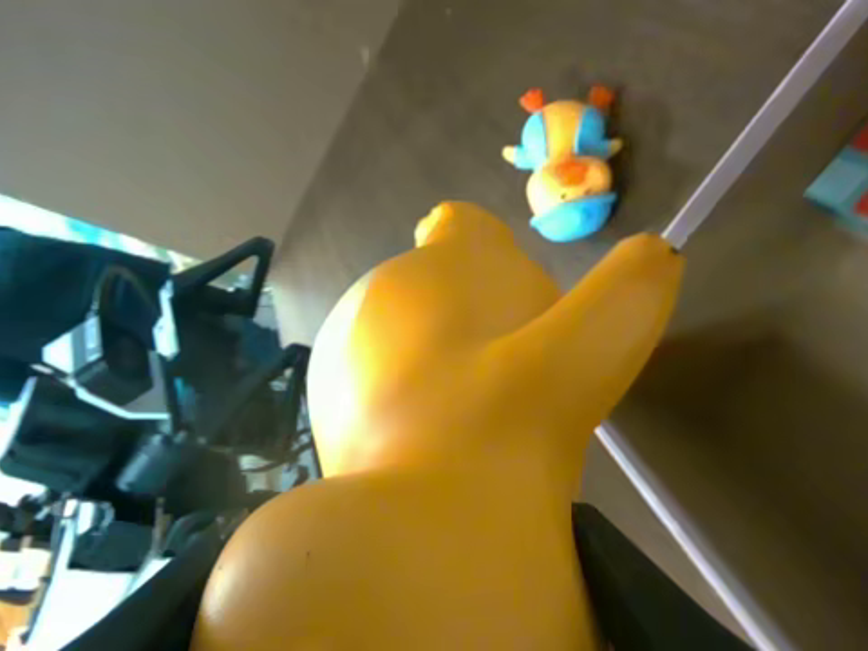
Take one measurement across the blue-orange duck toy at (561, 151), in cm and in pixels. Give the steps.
Actual size ≈ 9.6 cm
Endpoints: (559, 102), (567, 241)
Size in pixels = √((567 − 559)² + (241 − 102)²) = 139 px
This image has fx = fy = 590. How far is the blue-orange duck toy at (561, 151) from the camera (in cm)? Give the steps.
Distance from the camera = focal length × actual size / size in pixels = 590 × 9.6 / 139 = 40.7 cm
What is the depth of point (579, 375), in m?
0.091
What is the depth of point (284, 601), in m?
0.066
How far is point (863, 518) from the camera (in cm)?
22.9
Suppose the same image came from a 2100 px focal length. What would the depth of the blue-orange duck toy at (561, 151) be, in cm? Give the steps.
Distance from the camera = focal length × actual size / size in pixels = 2100 × 9.6 / 139 = 145.0 cm
